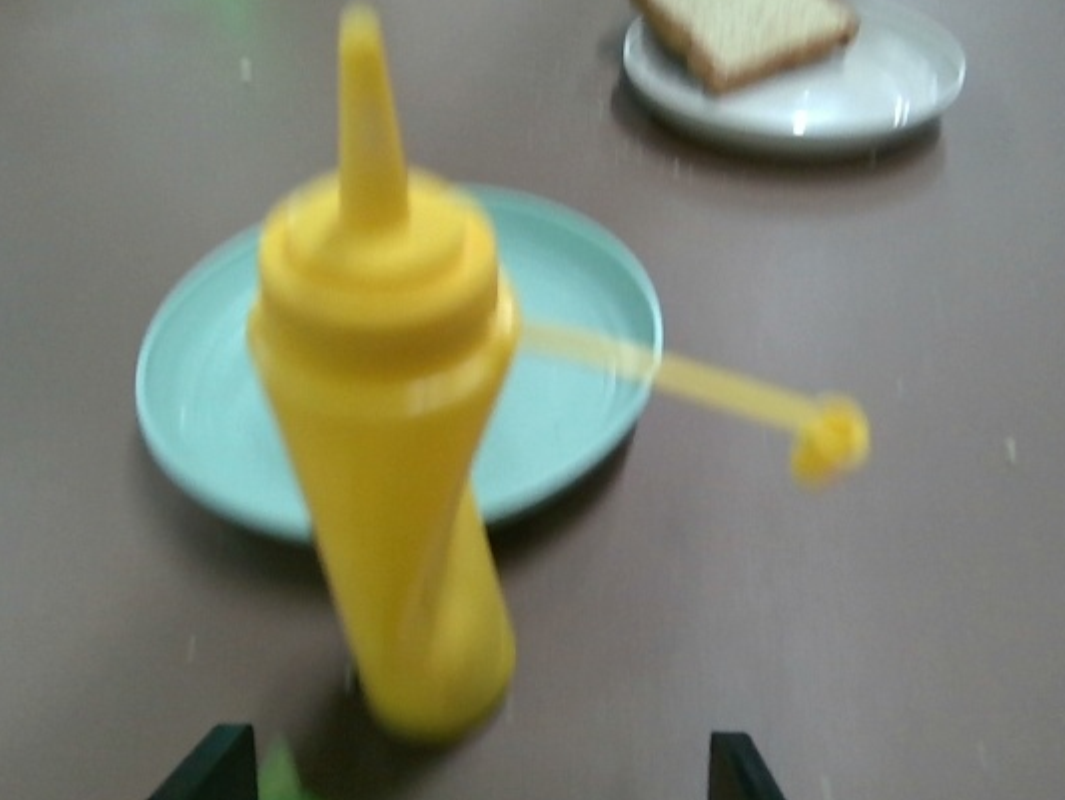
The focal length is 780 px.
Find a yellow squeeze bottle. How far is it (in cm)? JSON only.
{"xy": [382, 323], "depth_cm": 10.8}
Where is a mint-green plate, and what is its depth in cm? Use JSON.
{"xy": [564, 413], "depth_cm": 28.4}
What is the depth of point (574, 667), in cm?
22.9
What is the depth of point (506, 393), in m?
0.293
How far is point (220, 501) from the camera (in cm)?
23.8
